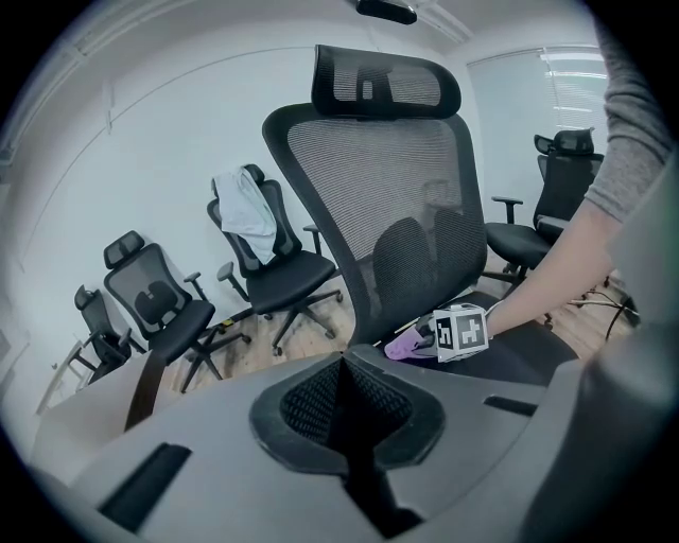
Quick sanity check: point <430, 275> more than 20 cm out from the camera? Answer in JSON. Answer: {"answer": true}
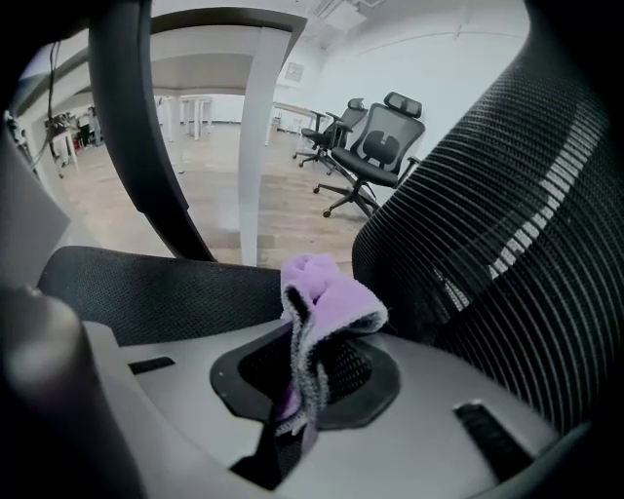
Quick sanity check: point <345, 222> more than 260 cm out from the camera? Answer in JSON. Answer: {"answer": false}
